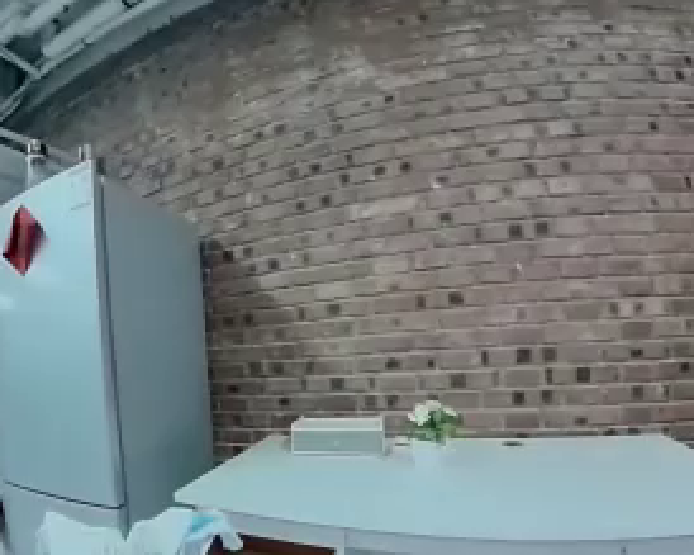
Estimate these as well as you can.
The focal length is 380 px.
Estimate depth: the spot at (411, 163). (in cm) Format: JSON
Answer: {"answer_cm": 126.4}
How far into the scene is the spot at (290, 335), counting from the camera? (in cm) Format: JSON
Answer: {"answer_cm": 124.2}
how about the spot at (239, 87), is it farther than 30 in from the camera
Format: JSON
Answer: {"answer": true}
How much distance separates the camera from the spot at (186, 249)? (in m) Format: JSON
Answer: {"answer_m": 1.182}
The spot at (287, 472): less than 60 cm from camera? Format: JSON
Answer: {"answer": false}
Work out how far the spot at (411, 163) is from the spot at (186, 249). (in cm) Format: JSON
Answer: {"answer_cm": 74.8}
